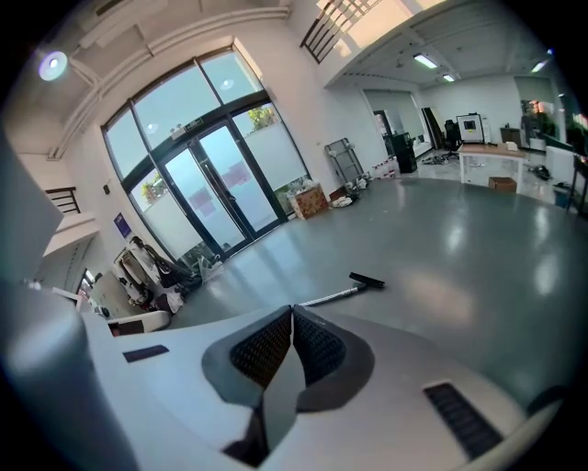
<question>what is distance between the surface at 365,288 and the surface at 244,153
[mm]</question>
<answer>roughly 2791 mm</answer>
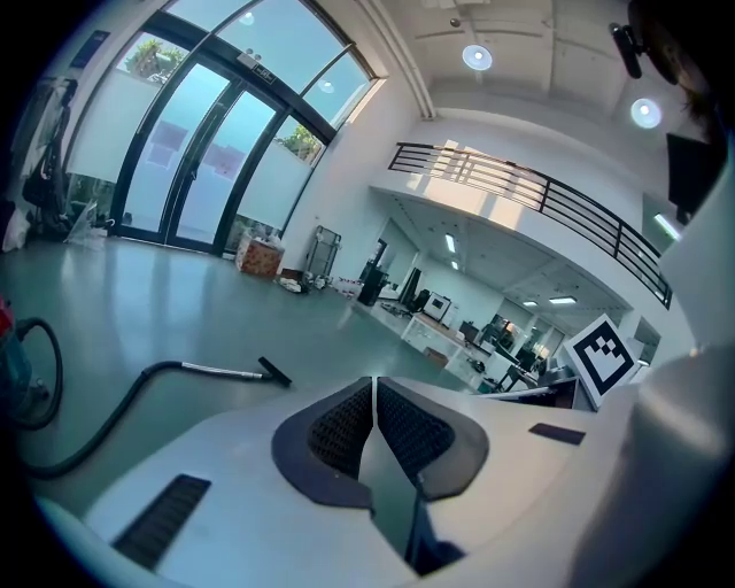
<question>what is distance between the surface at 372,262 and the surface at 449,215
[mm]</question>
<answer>roughly 2651 mm</answer>
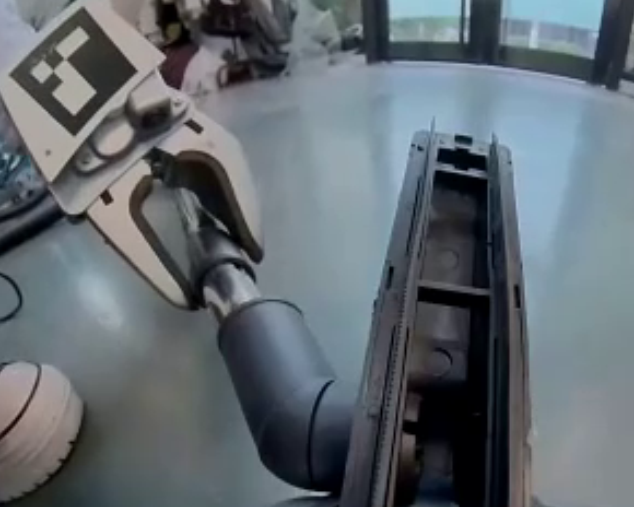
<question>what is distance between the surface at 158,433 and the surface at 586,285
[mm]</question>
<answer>roughly 379 mm</answer>
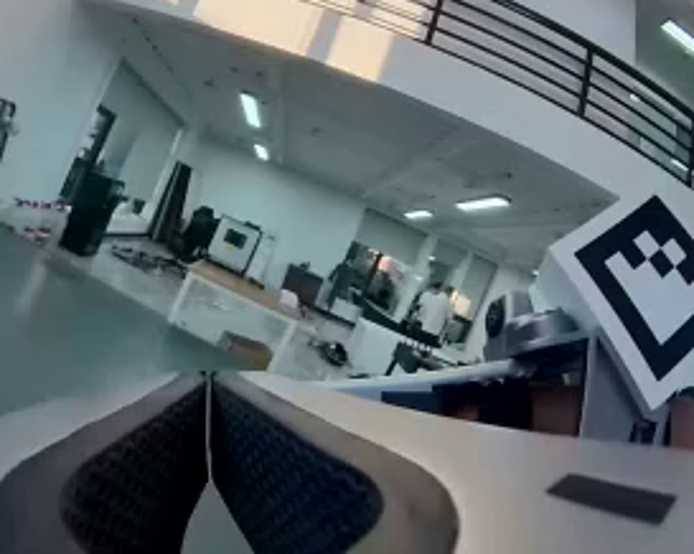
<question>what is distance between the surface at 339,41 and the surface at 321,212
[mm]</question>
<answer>roughly 4692 mm</answer>
